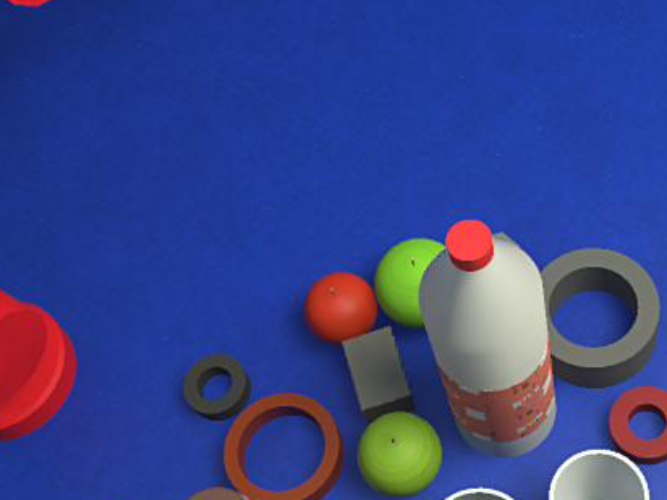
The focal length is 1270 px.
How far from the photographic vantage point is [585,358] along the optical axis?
3.428 feet

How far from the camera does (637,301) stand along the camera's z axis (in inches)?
41.97

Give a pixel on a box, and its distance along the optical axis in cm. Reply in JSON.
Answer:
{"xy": [378, 374], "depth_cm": 108.7}

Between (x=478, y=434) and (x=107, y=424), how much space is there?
1.120 ft

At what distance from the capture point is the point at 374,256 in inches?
46.58

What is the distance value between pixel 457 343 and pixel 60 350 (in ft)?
1.44

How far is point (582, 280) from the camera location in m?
1.10

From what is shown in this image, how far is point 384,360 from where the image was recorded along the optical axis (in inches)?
42.99

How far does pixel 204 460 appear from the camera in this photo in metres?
1.12

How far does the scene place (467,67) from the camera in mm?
1262

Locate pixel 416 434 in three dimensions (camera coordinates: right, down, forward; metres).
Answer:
(0.068, 0.150, 1.031)

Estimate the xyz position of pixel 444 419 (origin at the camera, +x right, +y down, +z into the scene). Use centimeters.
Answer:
(9.6, 14.7, 109.5)

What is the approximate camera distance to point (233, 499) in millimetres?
973
